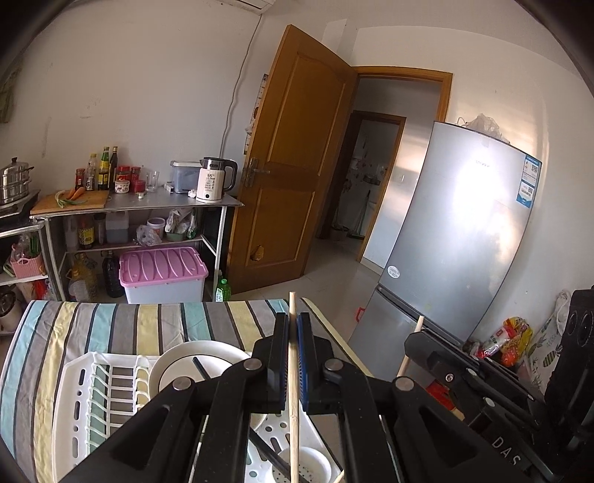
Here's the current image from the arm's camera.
The open brown door at (293,174) has a depth from the camera of 151.7 centimetres.
The camera is separated from the striped cloth at (111,323) by 32.9 centimetres.
The camera sees the white bowl at (179,370) at a depth of 24.7 centimetres.
The direct distance between the metal shelf at (141,207) and the open brown door at (293,174) works out to 101.8 centimetres.
The depth of the pink-lidded box at (163,275) is 112.8 centimetres.
Measured point to point, the surface at (242,119) and the silver fridge at (460,245) are 157.5 centimetres apart.
The metal shelf at (141,207) is at a depth of 88.4 centimetres.
